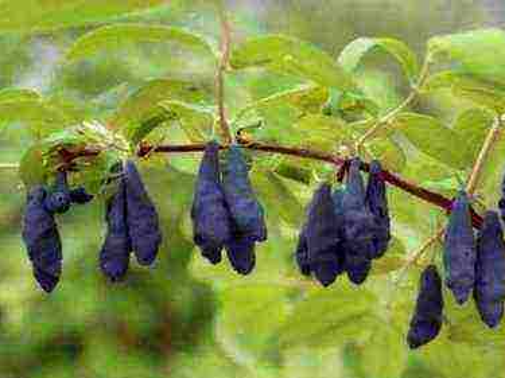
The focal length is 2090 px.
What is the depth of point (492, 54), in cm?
55.1
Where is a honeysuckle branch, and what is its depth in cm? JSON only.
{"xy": [478, 221], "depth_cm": 64.9}
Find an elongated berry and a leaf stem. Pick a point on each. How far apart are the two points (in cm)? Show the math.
Elongated berry: pixel (243, 213), depth ≈ 58.6 cm
Leaf stem: pixel (397, 108), depth ≈ 60.9 cm
Gap across the image ≈ 5.4 cm
Depth gap = 60.9 - 58.6 = 2.3 cm
Straight-line distance = √(gap across the image² + depth gap²) = √(5.4² + 2.3²) = 5.9 cm
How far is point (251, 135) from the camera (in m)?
0.638
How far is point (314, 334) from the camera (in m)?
0.740
